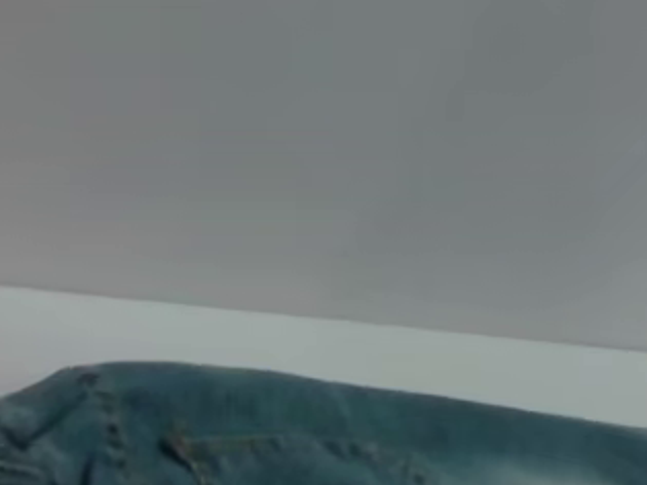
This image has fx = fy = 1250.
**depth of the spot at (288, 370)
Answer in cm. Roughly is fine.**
57 cm or so.

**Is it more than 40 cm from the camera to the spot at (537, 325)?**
Yes.

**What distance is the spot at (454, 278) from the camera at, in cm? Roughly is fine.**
65 cm, roughly.

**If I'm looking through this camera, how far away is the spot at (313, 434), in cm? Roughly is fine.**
Looks like 46 cm.

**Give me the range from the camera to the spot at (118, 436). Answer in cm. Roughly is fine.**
40 cm from the camera.

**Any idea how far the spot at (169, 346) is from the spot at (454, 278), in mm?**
I'd say 175 mm.

